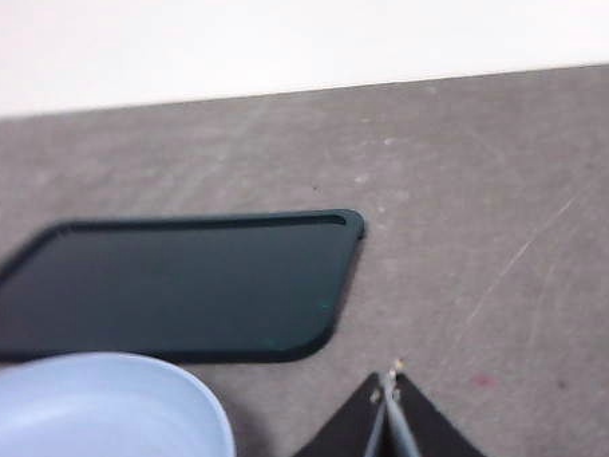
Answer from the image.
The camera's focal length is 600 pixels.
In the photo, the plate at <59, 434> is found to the left of the gripper.
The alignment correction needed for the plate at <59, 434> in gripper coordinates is 166 mm to the left and 116 mm down.
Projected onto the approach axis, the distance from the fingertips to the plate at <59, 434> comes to 153 mm.
